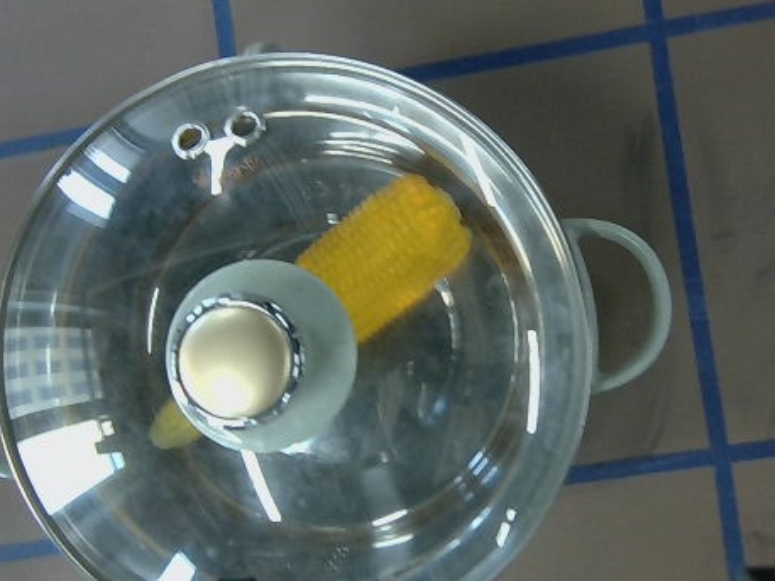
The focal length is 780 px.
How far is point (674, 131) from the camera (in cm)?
43.5
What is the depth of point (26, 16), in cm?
46.6
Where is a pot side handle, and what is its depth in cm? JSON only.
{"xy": [577, 229], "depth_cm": 32.4}
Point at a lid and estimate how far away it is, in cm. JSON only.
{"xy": [291, 365], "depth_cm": 26.1}
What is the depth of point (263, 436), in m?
0.267
